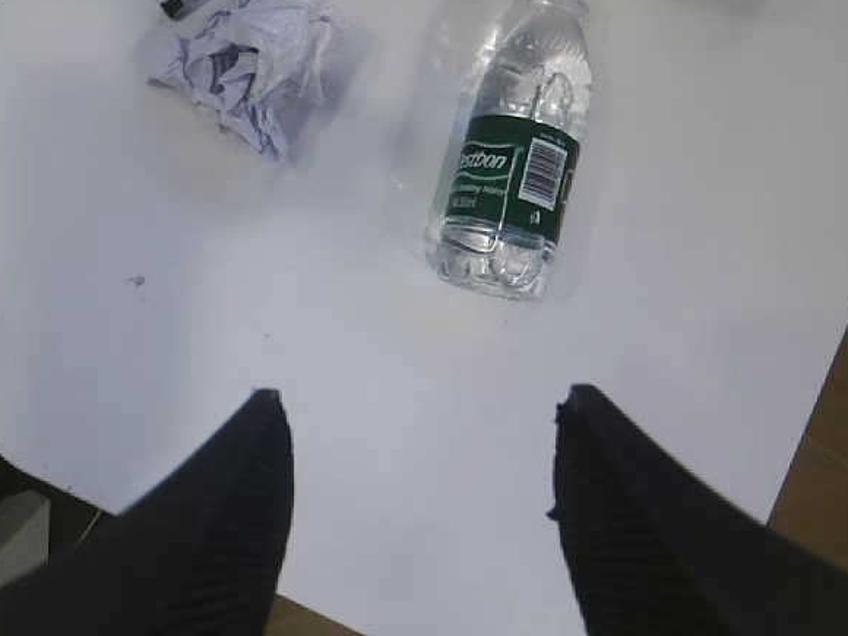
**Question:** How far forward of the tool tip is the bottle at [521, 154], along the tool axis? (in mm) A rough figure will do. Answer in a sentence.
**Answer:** Counting only the direction the gripper points, the bottle at [521, 154] is ahead of the jaw tips by 235 millimeters.

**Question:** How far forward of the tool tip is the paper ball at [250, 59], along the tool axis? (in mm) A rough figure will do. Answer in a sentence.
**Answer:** Counting only the direction the gripper points, the paper ball at [250, 59] is ahead of the jaw tips by 230 millimeters.

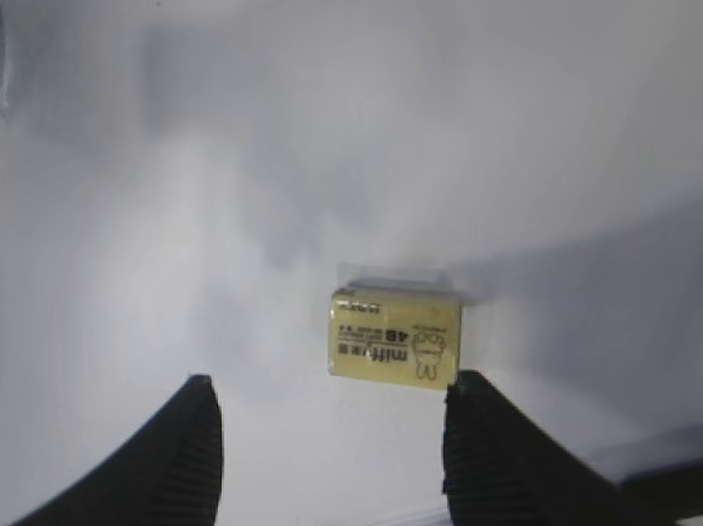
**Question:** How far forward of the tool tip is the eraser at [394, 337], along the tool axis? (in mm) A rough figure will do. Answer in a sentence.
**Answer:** Counting only the direction the gripper points, the eraser at [394, 337] is ahead of the jaw tips by 16 millimeters.

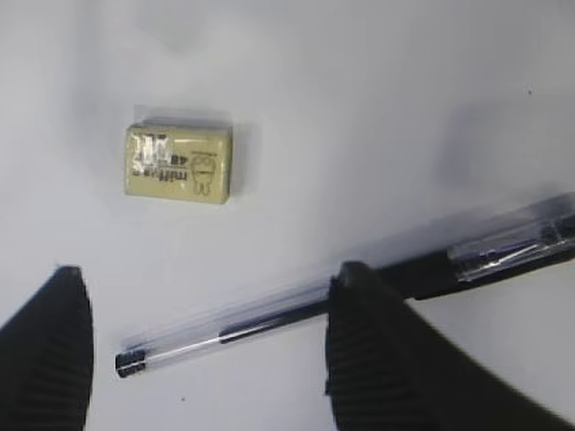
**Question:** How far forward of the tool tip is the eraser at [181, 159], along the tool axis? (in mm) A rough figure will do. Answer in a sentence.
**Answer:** Counting only the direction the gripper points, the eraser at [181, 159] is ahead of the jaw tips by 87 millimeters.

